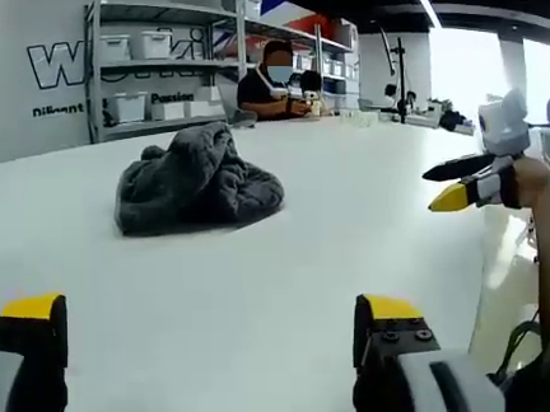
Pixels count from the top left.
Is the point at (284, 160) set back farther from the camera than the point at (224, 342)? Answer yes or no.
Yes

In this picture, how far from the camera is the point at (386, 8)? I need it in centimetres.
413.0 cm

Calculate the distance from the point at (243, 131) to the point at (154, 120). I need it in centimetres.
145.4 cm

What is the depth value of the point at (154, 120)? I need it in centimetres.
213.0 cm

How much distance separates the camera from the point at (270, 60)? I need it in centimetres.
161.5 cm

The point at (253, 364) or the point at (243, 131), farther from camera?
The point at (243, 131)

